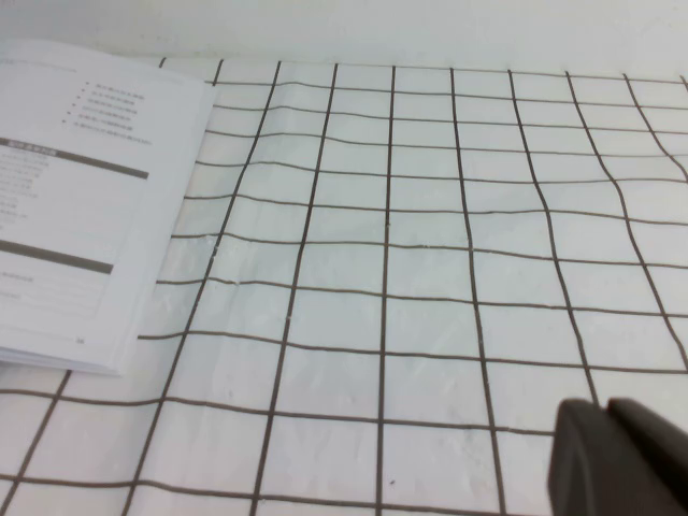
What depth does the camera see the spot at (333, 417) at? Report lengths in inches. A rough figure will do. Write numbers in words.

eleven inches

Which one is more in the foreground, the spot at (599, 241) or the spot at (180, 441)?

the spot at (180, 441)

At what distance from the camera does the spot at (387, 450) appear? Report lengths in inches. A rough figure will do. Write numbers in words.

eleven inches

